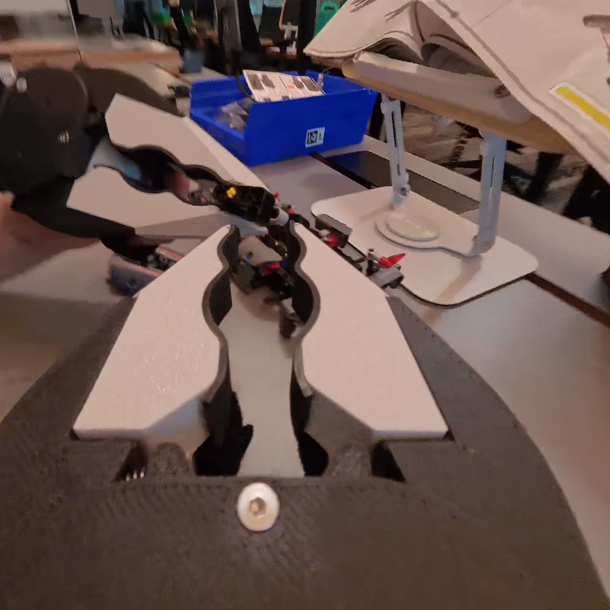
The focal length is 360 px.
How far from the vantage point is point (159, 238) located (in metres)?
0.17

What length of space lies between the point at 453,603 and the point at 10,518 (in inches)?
2.34

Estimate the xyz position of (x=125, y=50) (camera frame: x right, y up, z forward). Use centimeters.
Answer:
(-90.3, 127.7, 153.5)

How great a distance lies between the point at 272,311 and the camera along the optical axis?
31.8 cm

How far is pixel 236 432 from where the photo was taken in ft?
0.76

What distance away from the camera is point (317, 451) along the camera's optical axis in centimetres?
23.2

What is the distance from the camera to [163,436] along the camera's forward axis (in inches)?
2.53

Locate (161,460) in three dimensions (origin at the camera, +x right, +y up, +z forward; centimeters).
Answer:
(-2.4, -2.5, 5.9)

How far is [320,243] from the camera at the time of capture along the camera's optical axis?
11.7cm

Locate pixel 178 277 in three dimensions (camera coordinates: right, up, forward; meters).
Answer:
(-0.036, 0.008, 0.097)

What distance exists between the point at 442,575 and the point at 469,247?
1.341 ft

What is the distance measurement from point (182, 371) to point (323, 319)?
35 mm

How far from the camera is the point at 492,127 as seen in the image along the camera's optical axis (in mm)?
264

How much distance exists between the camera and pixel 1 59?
479 mm

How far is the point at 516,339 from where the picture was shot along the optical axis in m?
0.33

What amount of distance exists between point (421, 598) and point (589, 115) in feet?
0.81

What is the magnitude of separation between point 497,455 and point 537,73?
0.24 meters
